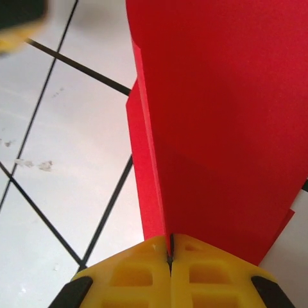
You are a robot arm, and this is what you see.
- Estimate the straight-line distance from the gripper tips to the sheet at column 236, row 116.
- Close to 5.8 cm.
